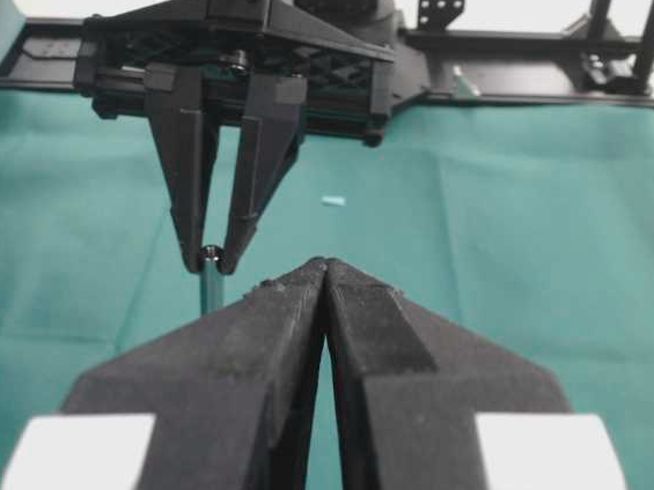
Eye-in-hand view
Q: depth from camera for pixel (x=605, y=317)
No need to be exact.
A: 505 millimetres
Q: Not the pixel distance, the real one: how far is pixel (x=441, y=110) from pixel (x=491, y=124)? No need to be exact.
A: 50 millimetres
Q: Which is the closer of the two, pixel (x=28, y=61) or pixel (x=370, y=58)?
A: Pixel (x=370, y=58)
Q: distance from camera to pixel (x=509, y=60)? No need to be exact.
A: 827 millimetres
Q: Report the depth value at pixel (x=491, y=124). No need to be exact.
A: 703 millimetres
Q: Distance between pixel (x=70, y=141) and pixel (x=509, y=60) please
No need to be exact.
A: 482 millimetres
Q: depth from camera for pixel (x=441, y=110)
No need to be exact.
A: 719 millimetres
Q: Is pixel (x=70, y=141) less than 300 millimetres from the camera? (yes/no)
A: No
